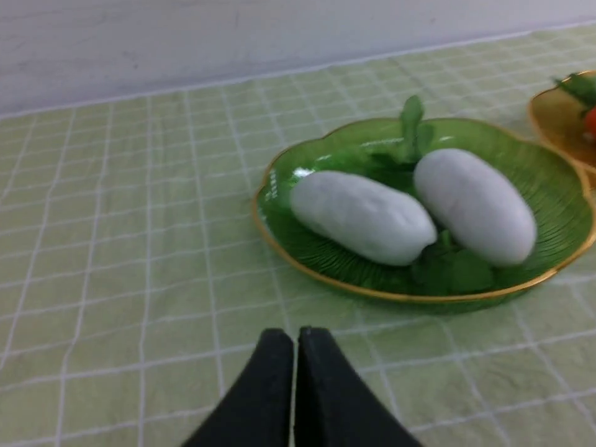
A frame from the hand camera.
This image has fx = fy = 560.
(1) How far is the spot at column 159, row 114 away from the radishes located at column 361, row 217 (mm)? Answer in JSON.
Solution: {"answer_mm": 377}
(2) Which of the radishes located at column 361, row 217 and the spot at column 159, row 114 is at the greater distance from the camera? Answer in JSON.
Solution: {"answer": "spot at column 159, row 114"}
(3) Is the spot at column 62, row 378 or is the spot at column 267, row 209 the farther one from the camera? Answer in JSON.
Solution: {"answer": "spot at column 267, row 209"}
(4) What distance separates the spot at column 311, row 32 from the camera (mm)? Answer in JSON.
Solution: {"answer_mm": 752}
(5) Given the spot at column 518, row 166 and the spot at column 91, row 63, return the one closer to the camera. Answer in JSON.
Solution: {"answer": "spot at column 518, row 166"}
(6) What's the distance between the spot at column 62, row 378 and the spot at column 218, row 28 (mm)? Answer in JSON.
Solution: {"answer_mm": 513}
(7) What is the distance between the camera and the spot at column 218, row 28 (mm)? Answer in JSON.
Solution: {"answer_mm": 724}
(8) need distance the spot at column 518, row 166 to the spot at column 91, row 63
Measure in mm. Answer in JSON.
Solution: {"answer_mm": 534}
